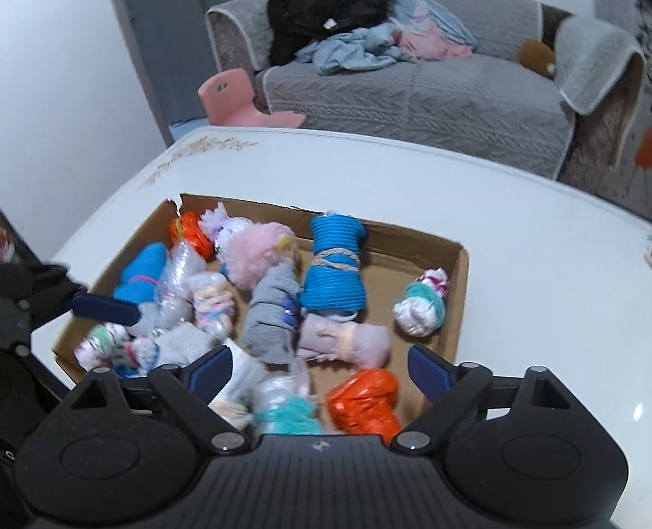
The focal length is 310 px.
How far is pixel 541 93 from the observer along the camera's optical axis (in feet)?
2.28

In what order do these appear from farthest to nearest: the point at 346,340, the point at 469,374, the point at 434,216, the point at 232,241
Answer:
the point at 434,216, the point at 232,241, the point at 346,340, the point at 469,374

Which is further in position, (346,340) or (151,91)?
(151,91)

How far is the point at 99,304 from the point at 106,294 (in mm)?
130

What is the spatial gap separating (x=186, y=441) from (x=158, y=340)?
0.17m

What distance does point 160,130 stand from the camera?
1161mm

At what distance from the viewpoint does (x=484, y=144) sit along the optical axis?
32.29 inches

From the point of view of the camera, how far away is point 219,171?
41.0 cm

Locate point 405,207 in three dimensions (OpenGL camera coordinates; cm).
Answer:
(8.2, 5.9, -31.4)

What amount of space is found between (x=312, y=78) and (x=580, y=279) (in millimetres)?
964

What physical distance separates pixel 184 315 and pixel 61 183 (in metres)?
1.08

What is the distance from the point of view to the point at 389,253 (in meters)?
0.26

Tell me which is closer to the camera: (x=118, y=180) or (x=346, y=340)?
(x=346, y=340)

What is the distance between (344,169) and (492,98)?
679mm

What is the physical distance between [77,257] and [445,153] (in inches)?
20.65

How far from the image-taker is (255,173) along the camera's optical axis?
389 mm

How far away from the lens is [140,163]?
112.0 centimetres

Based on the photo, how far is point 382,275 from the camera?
10.06 inches

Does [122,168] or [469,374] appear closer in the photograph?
[469,374]

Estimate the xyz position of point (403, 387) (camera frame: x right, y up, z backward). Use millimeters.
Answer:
(52, -81, -195)

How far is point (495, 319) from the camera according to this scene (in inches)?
8.71

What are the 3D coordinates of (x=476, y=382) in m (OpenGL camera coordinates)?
(0.043, -0.033, -0.077)

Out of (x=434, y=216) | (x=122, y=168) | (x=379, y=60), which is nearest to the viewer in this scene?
(x=434, y=216)
